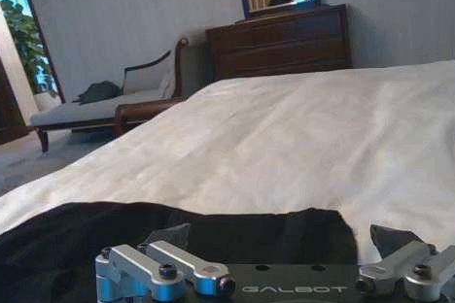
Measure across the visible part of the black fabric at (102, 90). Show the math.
Physical size ≈ 41.9 cm
Endpoints: (78, 96), (118, 87)
Size in pixels = sqrt((118 - 78)^2 + (96 - 87)^2) = 41 px
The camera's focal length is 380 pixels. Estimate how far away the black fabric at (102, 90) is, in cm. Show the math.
Distance from the camera = focal length * physical size / size in pixels = 380 * 41.9 / 41 = 388.3 cm
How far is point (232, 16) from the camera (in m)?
3.58
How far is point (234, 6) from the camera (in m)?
3.54
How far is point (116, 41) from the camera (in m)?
3.98
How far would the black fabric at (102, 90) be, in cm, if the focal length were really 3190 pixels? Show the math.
Distance from the camera = focal length * physical size / size in pixels = 3190 * 41.9 / 41 = 3260.0 cm
